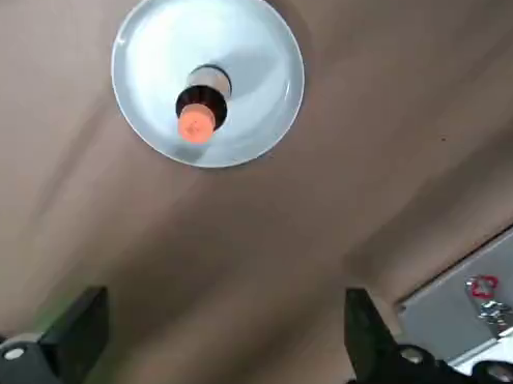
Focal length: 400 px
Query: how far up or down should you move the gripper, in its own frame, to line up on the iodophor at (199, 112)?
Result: Up 7.0 cm
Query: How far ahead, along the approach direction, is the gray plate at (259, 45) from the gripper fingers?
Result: Approx. 23.9 cm
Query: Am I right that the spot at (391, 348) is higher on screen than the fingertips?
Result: No
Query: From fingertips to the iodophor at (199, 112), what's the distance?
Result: Approx. 18.4 cm
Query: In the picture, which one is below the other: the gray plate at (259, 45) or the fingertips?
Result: The fingertips
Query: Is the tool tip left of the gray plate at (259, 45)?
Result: Yes
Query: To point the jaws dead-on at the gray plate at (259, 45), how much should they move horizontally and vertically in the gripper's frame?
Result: Right 1.3 cm / up 13.3 cm
